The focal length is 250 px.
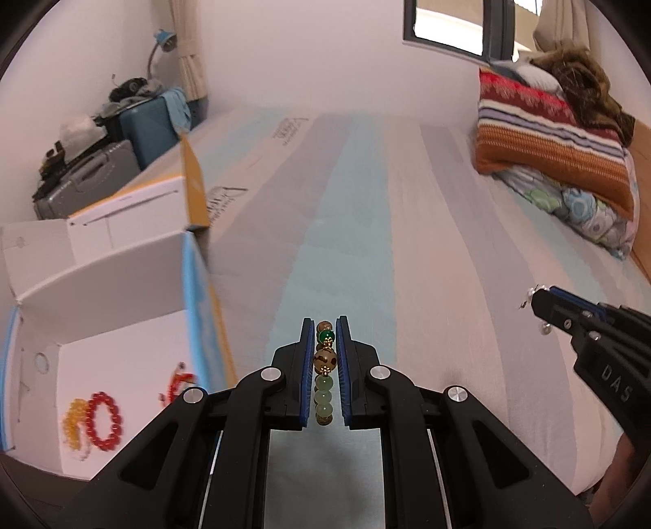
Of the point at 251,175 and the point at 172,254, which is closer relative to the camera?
the point at 172,254

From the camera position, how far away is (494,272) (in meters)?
0.370

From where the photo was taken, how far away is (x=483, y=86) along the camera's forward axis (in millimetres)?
594

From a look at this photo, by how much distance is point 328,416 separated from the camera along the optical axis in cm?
9.9

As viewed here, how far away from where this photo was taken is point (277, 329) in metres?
0.292

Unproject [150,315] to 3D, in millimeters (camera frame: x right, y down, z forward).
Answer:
(-240, 66, 282)

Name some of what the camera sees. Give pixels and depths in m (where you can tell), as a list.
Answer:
- dark-framed window (459, 23)
- open white cardboard box (101, 285)
- striped bed (346, 196): 0.530 m
- green-and-brown beaded bracelet (324, 360)
- striped pastel bedsheet (365, 202): 0.514 m

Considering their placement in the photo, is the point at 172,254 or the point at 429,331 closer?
the point at 172,254

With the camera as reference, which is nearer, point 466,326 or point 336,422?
point 336,422

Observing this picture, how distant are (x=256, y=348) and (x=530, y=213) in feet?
2.668

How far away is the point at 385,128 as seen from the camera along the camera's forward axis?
883mm

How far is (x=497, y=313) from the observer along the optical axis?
0.304 m

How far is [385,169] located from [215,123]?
2.637 ft

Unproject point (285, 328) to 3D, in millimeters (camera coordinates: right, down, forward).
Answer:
(-46, 73, 294)

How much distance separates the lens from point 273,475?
6.91 inches

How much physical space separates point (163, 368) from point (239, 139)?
2.724 feet

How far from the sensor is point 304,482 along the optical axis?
0.566 ft

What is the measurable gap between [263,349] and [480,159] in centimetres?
87.6
